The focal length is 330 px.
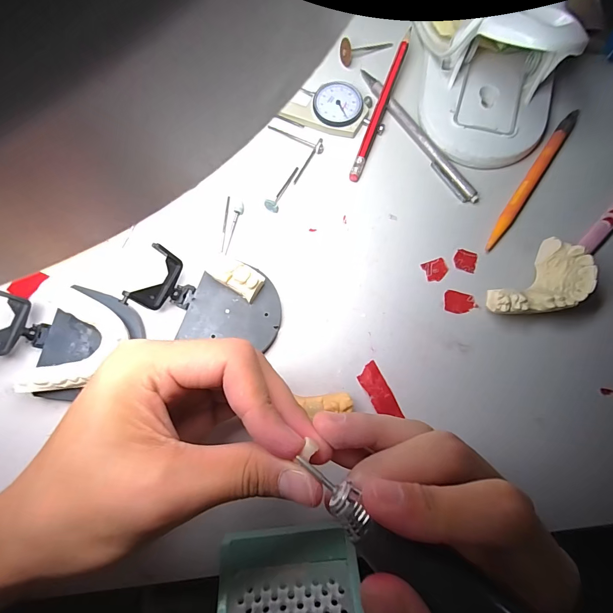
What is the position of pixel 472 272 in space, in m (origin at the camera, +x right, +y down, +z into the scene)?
(0.118, -0.024, 0.238)

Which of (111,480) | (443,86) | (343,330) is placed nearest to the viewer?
(111,480)

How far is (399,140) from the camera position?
0.853 ft

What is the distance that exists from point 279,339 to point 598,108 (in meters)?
0.310

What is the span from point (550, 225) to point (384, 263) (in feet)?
0.407

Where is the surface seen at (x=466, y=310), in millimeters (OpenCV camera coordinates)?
(111, 3, 231)

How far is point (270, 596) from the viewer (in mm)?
179

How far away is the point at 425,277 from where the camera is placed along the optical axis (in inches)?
9.29

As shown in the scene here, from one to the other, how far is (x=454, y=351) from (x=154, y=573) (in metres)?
0.229

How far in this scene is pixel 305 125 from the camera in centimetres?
26.0

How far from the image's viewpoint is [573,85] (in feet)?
0.898

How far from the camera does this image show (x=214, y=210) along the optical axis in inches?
9.66

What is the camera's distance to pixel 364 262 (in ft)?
0.785

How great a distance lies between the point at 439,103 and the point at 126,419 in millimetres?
288

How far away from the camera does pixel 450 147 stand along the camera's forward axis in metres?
0.248

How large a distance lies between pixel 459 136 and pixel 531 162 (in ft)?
0.193

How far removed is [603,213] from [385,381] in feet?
0.645

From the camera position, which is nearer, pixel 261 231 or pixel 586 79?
pixel 261 231

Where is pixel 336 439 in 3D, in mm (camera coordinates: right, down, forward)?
(12, 54, 134)

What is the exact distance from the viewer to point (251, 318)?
220 millimetres

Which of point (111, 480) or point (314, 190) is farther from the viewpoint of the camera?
point (314, 190)

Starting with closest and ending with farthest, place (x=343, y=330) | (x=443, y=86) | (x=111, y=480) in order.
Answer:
(x=111, y=480) < (x=343, y=330) < (x=443, y=86)
